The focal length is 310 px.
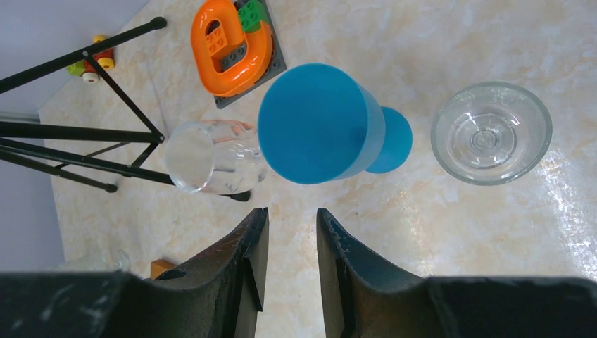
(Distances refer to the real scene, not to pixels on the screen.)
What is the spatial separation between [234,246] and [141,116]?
1.509 feet

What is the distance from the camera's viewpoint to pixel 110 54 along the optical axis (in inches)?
23.67

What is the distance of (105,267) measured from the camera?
0.622 m

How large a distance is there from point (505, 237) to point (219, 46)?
1.357 feet

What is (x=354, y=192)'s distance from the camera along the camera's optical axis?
363mm

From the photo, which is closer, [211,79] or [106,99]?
[211,79]

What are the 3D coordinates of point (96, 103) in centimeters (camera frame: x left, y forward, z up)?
(44.0, 65.4, 14.6)

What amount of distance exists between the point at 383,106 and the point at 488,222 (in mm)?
159

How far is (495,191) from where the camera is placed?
290 mm

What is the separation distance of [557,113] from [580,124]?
0.018 meters

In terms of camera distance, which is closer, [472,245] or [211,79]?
[472,245]

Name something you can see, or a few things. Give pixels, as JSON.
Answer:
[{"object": "blue goblet", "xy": [321, 127]}]

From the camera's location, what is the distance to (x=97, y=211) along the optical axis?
2.195ft

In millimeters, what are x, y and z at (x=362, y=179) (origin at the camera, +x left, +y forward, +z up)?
(-75, 357, -10)

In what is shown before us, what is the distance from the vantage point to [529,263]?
279mm

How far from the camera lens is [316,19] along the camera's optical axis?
0.380m

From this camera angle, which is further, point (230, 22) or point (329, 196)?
point (230, 22)

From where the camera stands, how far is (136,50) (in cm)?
57.2
